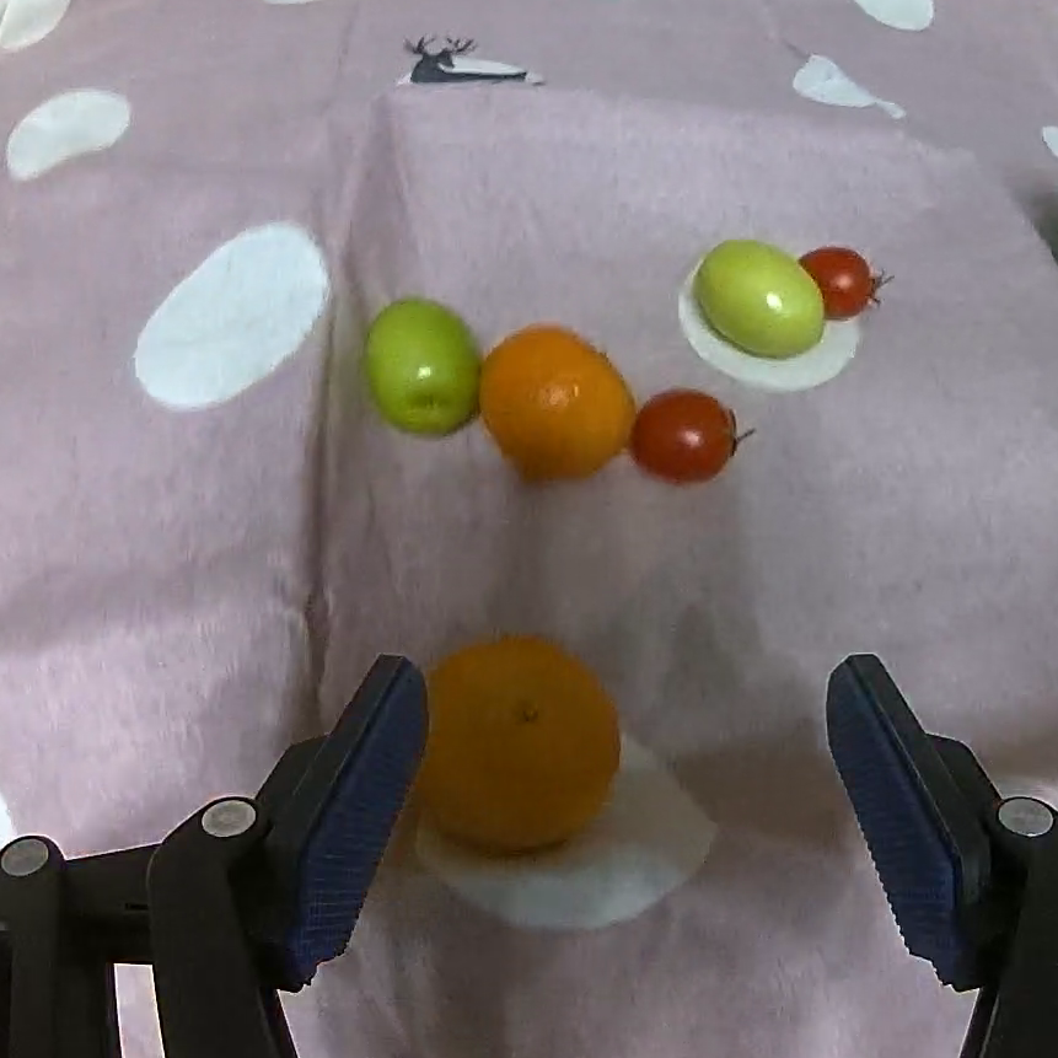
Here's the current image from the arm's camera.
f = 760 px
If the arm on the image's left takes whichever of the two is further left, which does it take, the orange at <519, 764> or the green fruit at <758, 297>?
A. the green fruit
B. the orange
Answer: B
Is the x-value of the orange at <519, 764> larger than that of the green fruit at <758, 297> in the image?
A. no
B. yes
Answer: A
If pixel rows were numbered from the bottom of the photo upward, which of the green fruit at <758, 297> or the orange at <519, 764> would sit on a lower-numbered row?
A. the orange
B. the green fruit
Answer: A
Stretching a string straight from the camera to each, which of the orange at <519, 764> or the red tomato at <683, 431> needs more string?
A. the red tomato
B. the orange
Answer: A
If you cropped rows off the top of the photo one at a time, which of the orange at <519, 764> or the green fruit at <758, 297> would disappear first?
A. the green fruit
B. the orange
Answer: A
